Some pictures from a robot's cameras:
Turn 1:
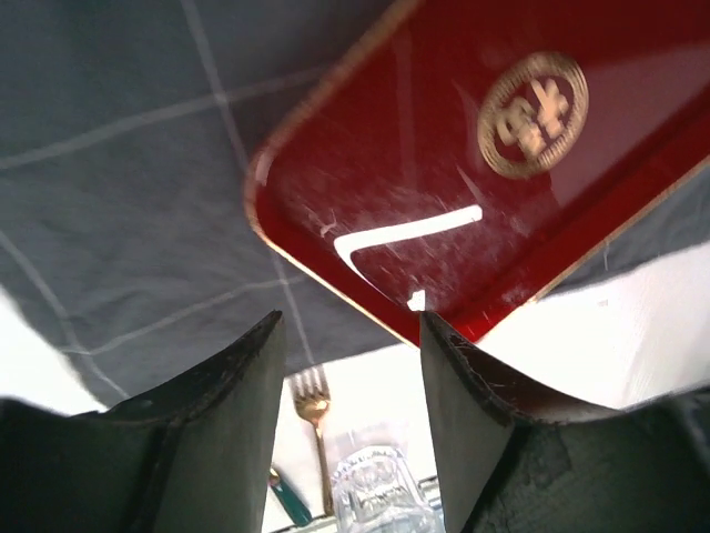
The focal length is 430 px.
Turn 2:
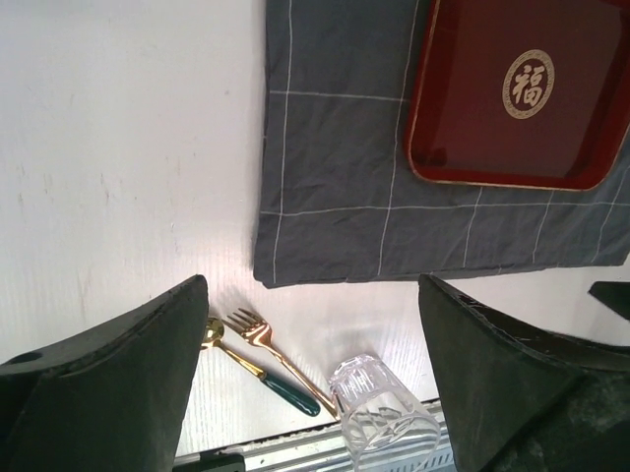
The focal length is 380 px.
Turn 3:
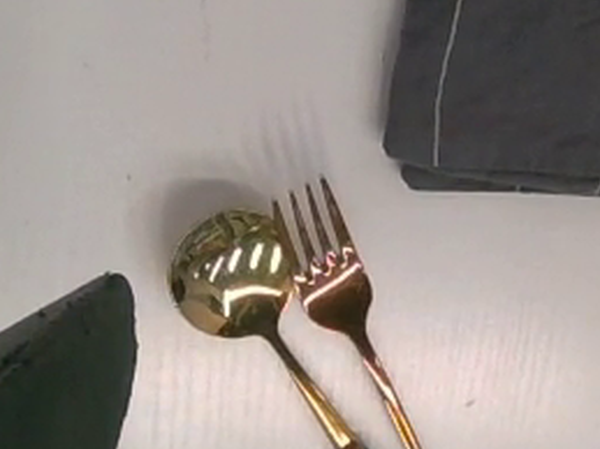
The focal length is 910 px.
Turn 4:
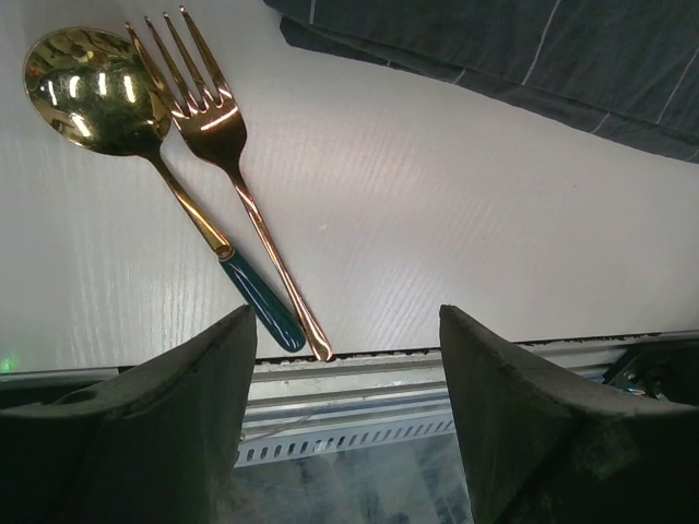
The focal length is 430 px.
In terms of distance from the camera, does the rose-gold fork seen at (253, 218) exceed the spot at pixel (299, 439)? nope
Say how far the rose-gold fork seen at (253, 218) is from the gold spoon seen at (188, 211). That's roughly 2.8 cm.
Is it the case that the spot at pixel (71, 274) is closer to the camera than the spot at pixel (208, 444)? nope
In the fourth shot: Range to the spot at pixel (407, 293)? The depth is 26.5 cm.
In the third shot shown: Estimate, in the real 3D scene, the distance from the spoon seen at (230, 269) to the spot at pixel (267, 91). Straight line: 5.7 cm.
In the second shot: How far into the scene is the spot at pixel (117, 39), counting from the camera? Looks like 22.4 cm.
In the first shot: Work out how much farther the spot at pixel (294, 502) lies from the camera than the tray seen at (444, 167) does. Looks like 15.3 cm.
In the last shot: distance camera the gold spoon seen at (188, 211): About 17.9 cm.
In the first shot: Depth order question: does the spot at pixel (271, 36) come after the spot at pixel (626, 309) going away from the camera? nope
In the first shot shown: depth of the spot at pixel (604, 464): 4.5 cm from the camera.
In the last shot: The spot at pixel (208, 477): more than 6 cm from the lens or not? yep
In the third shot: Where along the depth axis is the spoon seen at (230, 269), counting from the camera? That's 27.4 cm.
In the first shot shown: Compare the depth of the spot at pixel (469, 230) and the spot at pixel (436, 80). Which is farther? The spot at pixel (469, 230), by depth.
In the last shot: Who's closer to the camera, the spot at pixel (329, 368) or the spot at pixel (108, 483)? I'd say the spot at pixel (108, 483).
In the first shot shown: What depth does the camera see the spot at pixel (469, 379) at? The camera is 8.8 cm from the spot at pixel (469, 379).
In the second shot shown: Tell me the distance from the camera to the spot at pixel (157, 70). Roughly 23.6 cm from the viewpoint.
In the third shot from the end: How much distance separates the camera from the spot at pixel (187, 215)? I'd estimate 27.7 cm.
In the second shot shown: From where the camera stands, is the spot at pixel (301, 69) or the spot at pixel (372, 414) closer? It looks like the spot at pixel (301, 69) is nearer.
